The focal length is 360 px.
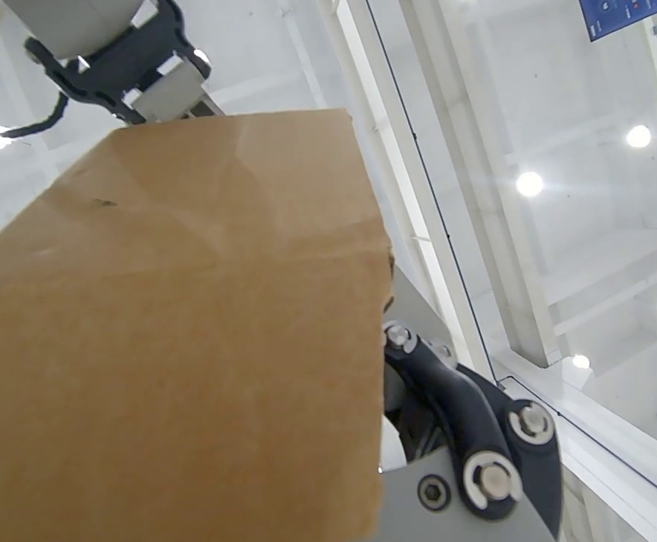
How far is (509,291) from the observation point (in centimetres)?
457.8

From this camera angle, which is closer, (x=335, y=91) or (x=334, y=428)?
(x=334, y=428)

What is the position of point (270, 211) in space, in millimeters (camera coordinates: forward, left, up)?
(65, 10, 11)

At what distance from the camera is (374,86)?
391.6cm

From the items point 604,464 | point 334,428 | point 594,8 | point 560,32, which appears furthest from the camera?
point 560,32

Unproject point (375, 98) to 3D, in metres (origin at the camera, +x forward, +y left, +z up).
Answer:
(4.022, -0.553, 2.036)

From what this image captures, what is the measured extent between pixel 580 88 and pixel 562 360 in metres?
3.51

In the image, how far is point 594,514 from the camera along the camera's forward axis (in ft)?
12.84

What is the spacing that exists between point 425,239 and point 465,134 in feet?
4.53

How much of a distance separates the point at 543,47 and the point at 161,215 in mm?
5453

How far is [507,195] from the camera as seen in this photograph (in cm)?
416.7

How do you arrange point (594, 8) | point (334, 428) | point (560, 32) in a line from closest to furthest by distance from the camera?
point (334, 428), point (594, 8), point (560, 32)

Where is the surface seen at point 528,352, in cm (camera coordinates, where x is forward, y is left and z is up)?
(464.7, -269.7, -110.0)

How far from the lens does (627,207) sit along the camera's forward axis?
4243mm

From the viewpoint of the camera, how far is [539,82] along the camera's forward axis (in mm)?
4051

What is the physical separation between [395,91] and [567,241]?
120.19 inches

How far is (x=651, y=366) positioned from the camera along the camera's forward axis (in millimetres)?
4351

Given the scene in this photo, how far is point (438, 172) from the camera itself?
14.456ft

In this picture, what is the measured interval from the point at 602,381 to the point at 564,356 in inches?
21.28

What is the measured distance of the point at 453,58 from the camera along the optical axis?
3796 millimetres

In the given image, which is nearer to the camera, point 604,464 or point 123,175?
point 123,175

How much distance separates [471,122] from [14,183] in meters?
5.99

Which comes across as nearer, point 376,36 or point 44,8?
point 44,8
